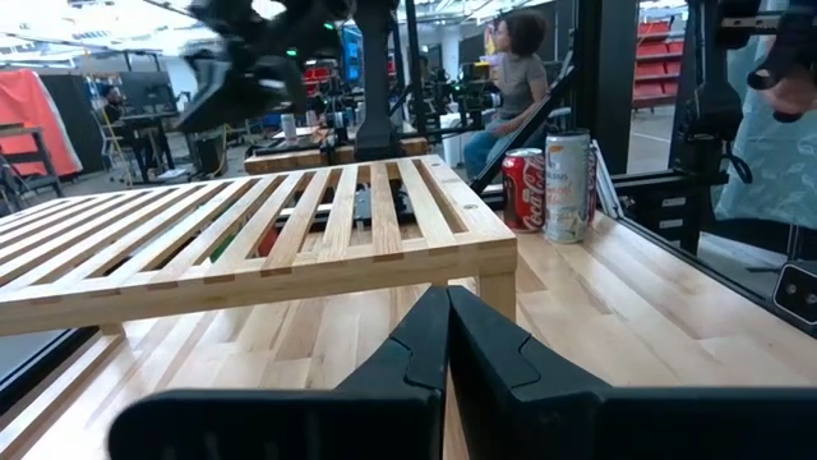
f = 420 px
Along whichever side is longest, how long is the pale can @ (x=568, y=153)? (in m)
Roughly 0.157 m.
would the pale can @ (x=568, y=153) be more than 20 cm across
no
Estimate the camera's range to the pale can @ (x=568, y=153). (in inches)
Estimated at 22.0 in.
